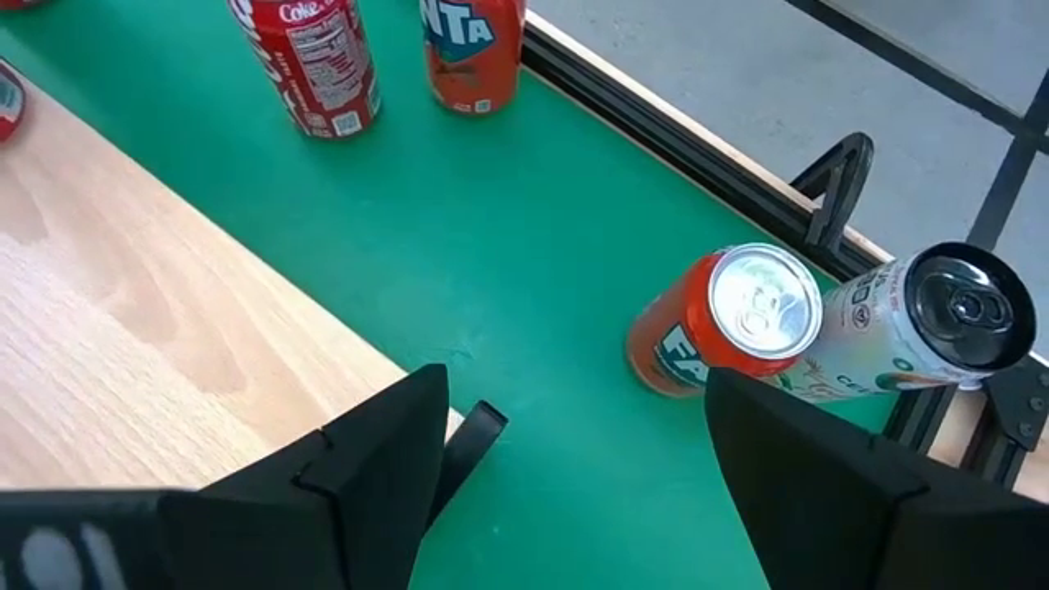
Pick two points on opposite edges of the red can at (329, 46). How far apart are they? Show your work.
Physical size ≈ 6.1 cm
Endpoints: (271, 78), (363, 28)
Size in the image = sqrt((363 - 271)^2 + (78 - 28)^2) = 105 px
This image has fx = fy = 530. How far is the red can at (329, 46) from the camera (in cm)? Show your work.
Distance = focal length * physical size / size in the image = 530 * 6.1 / 105 = 30.8 cm
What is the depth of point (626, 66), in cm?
144.6
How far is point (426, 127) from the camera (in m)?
0.39
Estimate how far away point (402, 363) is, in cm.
34.0
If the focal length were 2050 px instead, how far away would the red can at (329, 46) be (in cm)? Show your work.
Distance = focal length * physical size / size in the image = 2050 * 6.1 / 105 = 119.1 cm
